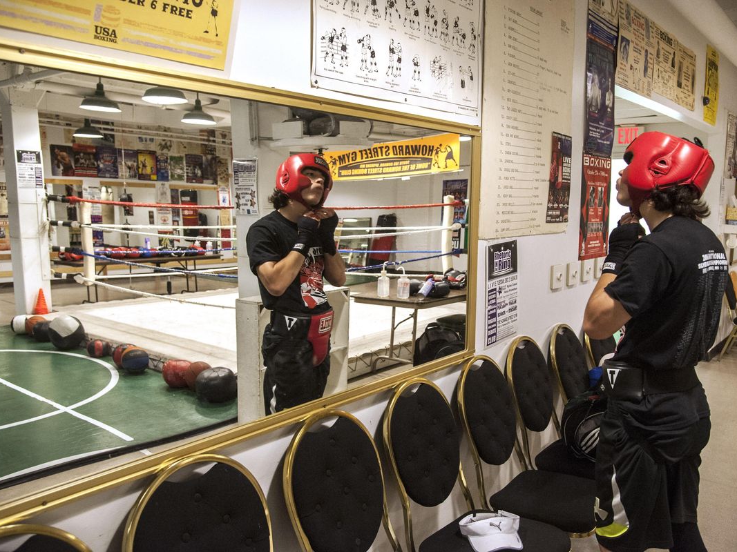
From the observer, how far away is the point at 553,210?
2.97 metres

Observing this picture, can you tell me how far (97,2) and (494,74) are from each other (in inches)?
68.5

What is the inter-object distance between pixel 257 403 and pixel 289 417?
4.3 inches

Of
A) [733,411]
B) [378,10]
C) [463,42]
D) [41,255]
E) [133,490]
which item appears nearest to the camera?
[133,490]

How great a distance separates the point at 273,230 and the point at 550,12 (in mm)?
2084

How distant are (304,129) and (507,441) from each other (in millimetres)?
1700

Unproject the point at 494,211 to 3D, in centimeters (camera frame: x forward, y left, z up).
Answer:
(246, -62, 32)

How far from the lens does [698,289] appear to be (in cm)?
161

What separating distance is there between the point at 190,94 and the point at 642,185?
4.89ft

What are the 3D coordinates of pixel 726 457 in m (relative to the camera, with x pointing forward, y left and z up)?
(3.44, -2.46, -1.25)

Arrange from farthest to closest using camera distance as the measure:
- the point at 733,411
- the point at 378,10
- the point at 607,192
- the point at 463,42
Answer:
the point at 733,411 → the point at 607,192 → the point at 463,42 → the point at 378,10

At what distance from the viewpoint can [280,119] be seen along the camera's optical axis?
5.07 ft

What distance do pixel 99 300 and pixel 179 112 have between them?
5963 millimetres

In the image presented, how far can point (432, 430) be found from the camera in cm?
206

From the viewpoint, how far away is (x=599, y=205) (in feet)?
11.5

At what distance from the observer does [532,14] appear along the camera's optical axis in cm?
254

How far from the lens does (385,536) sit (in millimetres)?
2040

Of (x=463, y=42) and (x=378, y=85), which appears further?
(x=463, y=42)

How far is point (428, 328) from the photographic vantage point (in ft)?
7.73

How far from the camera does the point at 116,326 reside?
4.90 metres

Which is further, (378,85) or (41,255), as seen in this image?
(41,255)

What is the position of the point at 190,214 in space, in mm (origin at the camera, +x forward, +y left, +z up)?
(2686, 945, 324)
